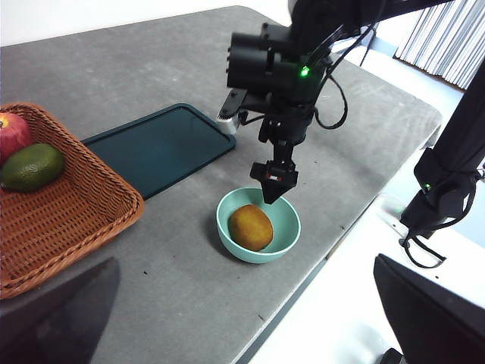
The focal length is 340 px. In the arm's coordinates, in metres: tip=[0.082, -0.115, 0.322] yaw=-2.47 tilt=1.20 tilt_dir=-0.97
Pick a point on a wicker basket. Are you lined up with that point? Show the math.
Wicker basket: pixel (68, 219)
Where the gripper would land if it went straight down: below the image
Offset right in the image ≈ -0.195 m
Offset up in the image ≈ 0.240 m
Image right, in the arm's axes = (cos(yaw), sin(yaw)) = (cos(-2.47), sin(-2.47)) = (-0.783, -0.622)
Image up, in the arm's axes = (-sin(yaw), cos(yaw)) = (0.622, -0.783)
Move = offset right × image right + offset up × image up = -0.195 × (-0.783, -0.622) + 0.240 × (0.622, -0.783) = (0.302, -0.067) m
Goal = tip + move = (0.082, -0.115) + (0.302, -0.067) = (0.384, -0.182) m
Length of the move = √(0.302² + (-0.067)²) = 0.309 m
Lined up (within 0.02 m)? 0.309 ≥ 0.02, so no
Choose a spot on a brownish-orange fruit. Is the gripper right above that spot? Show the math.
Brownish-orange fruit: pixel (251, 227)
Where the gripper would land if it went straight down: below the image
Offset right in the image ≈ 0.051 m
Offset up in the image ≈ 0.241 m
Image right, in the arm's axes = (cos(yaw), sin(yaw)) = (cos(-2.47), sin(-2.47)) = (-0.783, -0.622)
Image up, in the arm's axes = (-sin(yaw), cos(yaw)) = (0.622, -0.783)
Move = offset right × image right + offset up × image up = 0.051 × (-0.783, -0.622) + 0.241 × (0.622, -0.783) = (0.110, -0.220) m
Goal = tip + move = (0.082, -0.115) + (0.110, -0.220) = (0.192, -0.335) m
Length of the move = √(0.110² + (-0.220)²) = 0.246 m
Lined up (within 0.02 m)? 0.246 ≥ 0.02, so no
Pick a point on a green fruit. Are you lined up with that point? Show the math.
Green fruit: pixel (29, 167)
Where the gripper would land if it went straight down: below the image
Offset right in the image ≈ -0.250 m
Offset up in the image ≈ 0.279 m
Image right, in the arm's axes = (cos(yaw), sin(yaw)) = (cos(-2.47), sin(-2.47)) = (-0.783, -0.622)
Image up, in the arm's axes = (-sin(yaw), cos(yaw)) = (0.622, -0.783)
Move = offset right × image right + offset up × image up = -0.250 × (-0.783, -0.622) + 0.279 × (0.622, -0.783) = (0.369, -0.063) m
Goal = tip + move = (0.082, -0.115) + (0.369, -0.063) = (0.451, -0.178) m
Length of the move = √(0.369² + (-0.063)²) = 0.374 m
Lined up (within 0.02 m)? 0.374 ≥ 0.02, so no
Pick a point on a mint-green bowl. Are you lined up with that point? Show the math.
Mint-green bowl: pixel (285, 227)
Where the gripper would land if it went straight down: below the image
Offset right in the image ≈ 0.104 m
Offset up in the image ≈ 0.259 m
Image right, in the arm's axes = (cos(yaw), sin(yaw)) = (cos(-2.47), sin(-2.47)) = (-0.783, -0.622)
Image up, in the arm's axes = (-sin(yaw), cos(yaw)) = (0.622, -0.783)
Move = offset right × image right + offset up × image up = 0.104 × (-0.783, -0.622) + 0.259 × (0.622, -0.783) = (0.080, -0.267) m
Goal = tip + move = (0.082, -0.115) + (0.080, -0.267) = (0.162, -0.382) m
Length of the move = √(0.080² + (-0.267)²) = 0.279 m
Lined up (within 0.02 m)? 0.279 ≥ 0.02, so no
